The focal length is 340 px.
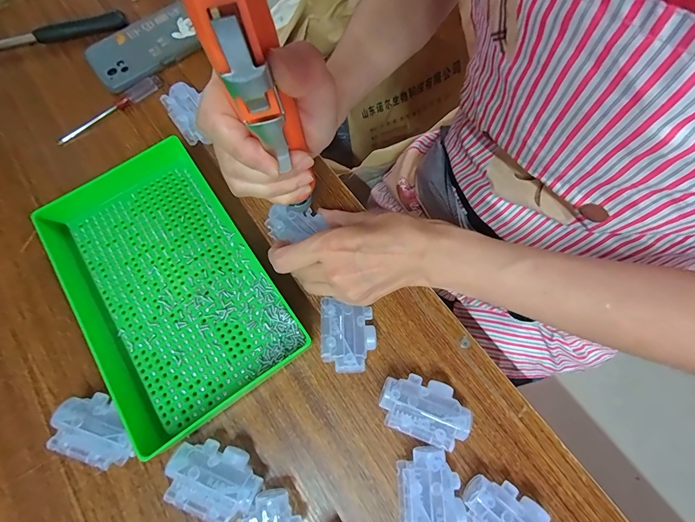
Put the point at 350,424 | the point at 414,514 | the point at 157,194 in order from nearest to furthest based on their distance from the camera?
the point at 414,514, the point at 350,424, the point at 157,194

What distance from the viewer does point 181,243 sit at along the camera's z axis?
324mm

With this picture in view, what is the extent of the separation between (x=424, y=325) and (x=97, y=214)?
0.335 metres

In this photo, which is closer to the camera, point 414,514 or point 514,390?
point 414,514

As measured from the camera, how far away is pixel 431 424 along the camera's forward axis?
10.28 inches

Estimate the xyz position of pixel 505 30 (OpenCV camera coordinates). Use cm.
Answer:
(8.7, -12.7, 18.7)

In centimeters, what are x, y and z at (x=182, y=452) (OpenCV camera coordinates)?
(-12.6, 14.6, 26.0)

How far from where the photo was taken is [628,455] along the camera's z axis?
3.645 feet

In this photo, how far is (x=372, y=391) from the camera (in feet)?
0.953

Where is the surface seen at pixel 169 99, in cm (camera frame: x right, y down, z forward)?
(-18.7, -16.9, 35.7)

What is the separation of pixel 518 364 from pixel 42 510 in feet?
1.531

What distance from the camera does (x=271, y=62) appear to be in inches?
5.77

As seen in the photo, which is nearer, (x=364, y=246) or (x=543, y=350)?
(x=364, y=246)

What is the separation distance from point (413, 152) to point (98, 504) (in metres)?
0.491

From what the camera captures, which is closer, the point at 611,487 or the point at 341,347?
the point at 341,347

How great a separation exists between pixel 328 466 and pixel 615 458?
131.6 cm

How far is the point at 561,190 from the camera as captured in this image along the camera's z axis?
23.9 cm

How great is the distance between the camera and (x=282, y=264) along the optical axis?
261mm

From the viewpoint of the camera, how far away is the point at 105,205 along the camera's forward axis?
1.103 feet

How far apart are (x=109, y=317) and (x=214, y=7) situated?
28.4 centimetres

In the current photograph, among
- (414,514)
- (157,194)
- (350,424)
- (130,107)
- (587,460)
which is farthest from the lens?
(587,460)

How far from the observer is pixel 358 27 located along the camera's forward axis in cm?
27.4

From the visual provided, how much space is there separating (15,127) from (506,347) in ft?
2.047
